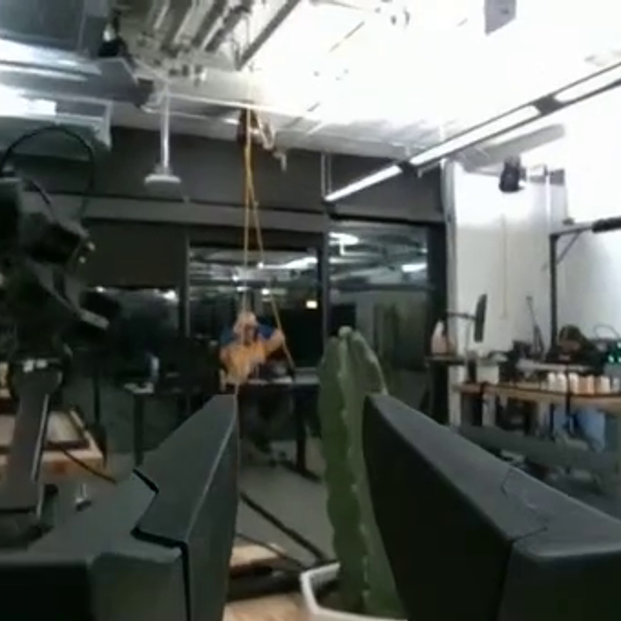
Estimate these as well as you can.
1. need to line the fingers up with the cactus @ (347,371), which way, left or right?
right
2. depth of the cactus @ (347,371)
Measure in mm. Number only.
498
